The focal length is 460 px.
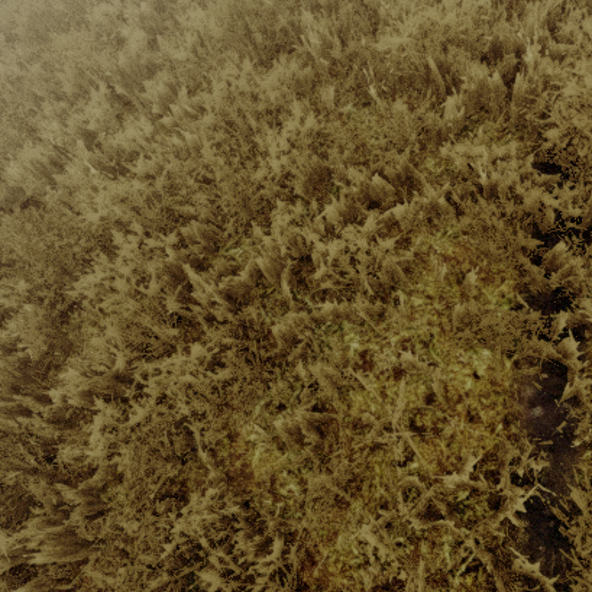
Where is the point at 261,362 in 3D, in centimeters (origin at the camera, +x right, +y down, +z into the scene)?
(-22, 44, 320)

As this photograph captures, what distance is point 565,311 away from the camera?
265cm

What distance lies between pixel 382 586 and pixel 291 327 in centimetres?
149

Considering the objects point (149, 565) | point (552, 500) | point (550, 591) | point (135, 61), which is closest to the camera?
point (550, 591)

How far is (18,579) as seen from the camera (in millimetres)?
3161

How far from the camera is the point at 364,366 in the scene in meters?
2.94

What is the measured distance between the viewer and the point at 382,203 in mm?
3152

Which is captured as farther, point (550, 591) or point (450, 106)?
point (450, 106)

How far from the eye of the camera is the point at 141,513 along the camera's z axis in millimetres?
2918

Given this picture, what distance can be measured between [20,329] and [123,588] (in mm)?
2074

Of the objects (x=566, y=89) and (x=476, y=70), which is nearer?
(x=566, y=89)

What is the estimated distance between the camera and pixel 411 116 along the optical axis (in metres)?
3.14

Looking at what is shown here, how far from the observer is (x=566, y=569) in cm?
225

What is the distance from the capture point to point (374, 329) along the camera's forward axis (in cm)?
301

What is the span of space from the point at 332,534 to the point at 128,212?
2.61m

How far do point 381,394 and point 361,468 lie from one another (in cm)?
44

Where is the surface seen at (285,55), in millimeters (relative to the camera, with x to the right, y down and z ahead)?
(-86, -2292, 4270)

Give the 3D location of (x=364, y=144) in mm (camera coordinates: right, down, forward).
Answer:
(550, -1218, 3583)

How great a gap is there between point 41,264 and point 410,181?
2.85m

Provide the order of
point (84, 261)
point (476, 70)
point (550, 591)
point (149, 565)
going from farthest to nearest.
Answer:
point (84, 261), point (476, 70), point (149, 565), point (550, 591)

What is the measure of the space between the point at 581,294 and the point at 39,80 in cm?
532

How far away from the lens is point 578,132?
9.22 feet
